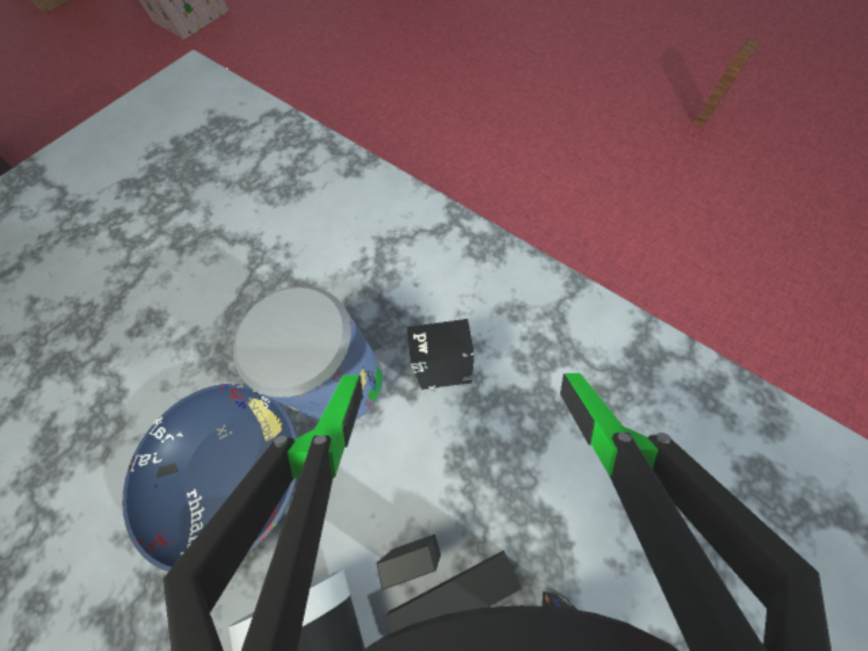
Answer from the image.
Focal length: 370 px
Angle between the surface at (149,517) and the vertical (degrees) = 35
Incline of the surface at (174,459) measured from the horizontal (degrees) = 42
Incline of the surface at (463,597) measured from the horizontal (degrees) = 0
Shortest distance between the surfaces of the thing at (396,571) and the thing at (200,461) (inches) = 3.0
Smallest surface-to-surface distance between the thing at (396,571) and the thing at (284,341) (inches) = 3.9
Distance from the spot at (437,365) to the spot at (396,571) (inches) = 5.0
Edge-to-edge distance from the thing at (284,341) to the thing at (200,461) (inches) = 0.3
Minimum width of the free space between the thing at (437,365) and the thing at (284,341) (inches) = 1.2
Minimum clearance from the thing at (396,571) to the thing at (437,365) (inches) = 4.3
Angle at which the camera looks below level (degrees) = 66
